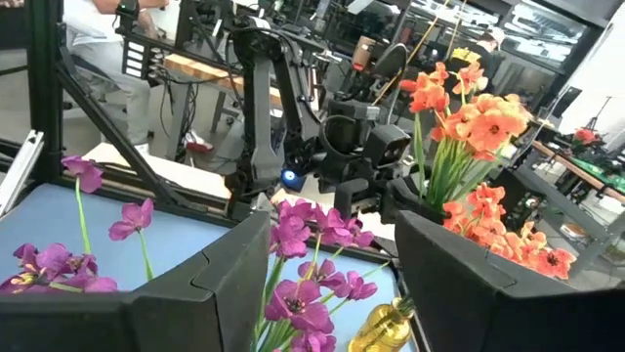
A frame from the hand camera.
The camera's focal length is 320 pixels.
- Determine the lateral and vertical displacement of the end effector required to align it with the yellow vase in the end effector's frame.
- Right 0.092 meters and down 0.322 meters.
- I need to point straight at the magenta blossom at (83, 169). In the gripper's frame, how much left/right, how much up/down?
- Left 0.185 meters and down 0.027 meters.
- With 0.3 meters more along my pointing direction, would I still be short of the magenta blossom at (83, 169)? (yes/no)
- No.
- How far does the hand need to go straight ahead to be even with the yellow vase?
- 0.245 meters.
